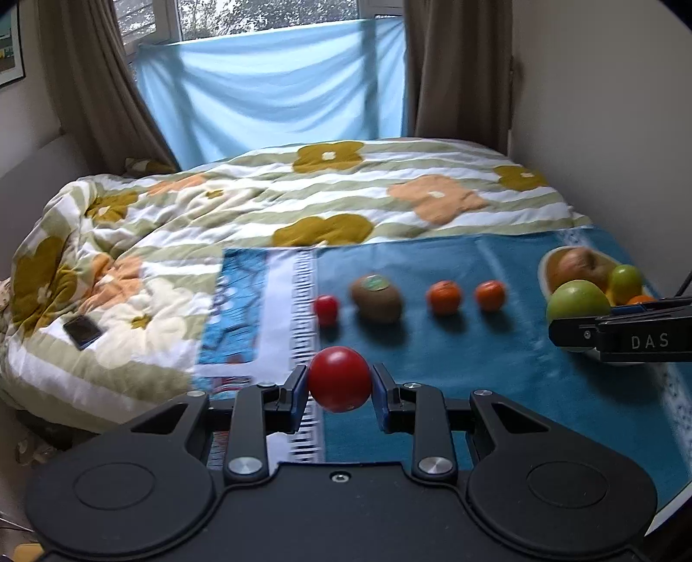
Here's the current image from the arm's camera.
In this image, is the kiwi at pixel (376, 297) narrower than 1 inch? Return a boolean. false
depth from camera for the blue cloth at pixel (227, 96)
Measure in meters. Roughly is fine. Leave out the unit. 1.27
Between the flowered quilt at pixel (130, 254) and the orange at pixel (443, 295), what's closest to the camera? orange
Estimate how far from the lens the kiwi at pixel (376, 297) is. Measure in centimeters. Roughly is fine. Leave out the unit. 33
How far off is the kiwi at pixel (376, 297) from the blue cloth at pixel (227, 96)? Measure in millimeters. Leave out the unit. 1484
